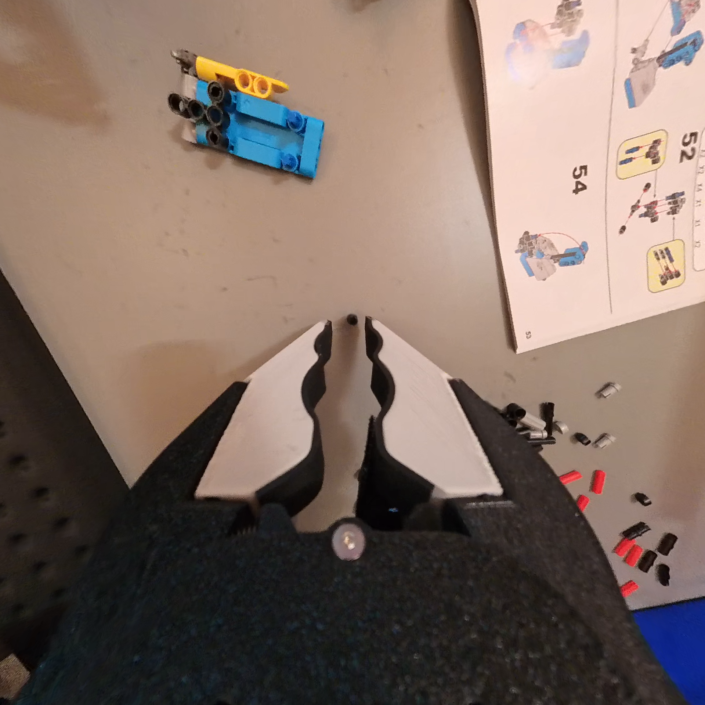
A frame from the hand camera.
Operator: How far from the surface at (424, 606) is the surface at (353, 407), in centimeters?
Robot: Roughly 13.7 centimeters.
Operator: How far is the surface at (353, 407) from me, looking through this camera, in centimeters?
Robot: Roughly 18.1 centimeters.
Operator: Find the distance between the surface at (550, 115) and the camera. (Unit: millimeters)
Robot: Roughly 138 millimeters.
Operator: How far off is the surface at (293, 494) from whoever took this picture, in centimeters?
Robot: Roughly 7.0 centimeters.
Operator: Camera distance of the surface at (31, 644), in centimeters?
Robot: Roughly 18.3 centimeters.
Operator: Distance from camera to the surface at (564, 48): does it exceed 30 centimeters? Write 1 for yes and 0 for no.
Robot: 0
